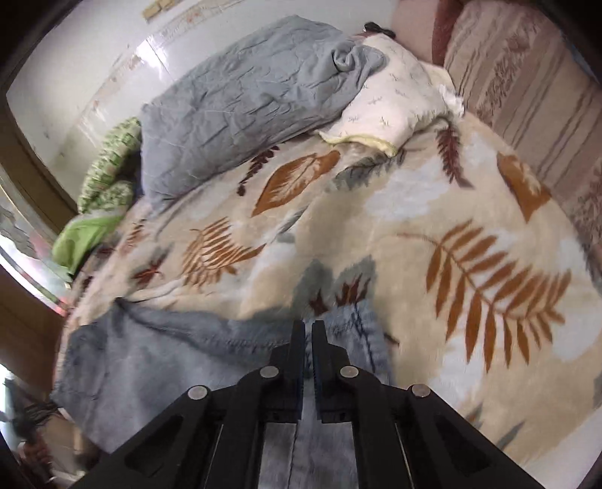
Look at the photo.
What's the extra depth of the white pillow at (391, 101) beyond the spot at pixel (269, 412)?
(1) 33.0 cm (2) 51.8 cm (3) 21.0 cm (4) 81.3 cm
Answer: (3)
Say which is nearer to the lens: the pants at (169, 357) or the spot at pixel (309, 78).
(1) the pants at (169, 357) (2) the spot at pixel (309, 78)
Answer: (1)
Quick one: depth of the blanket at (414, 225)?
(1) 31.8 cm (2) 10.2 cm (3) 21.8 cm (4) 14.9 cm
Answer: (3)
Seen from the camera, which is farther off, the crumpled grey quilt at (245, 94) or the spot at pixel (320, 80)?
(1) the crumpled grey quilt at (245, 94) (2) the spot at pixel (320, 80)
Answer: (1)
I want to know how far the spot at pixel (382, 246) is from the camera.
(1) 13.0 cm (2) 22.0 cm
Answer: (2)
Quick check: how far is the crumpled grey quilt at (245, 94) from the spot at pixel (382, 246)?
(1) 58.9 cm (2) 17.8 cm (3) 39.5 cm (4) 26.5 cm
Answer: (3)
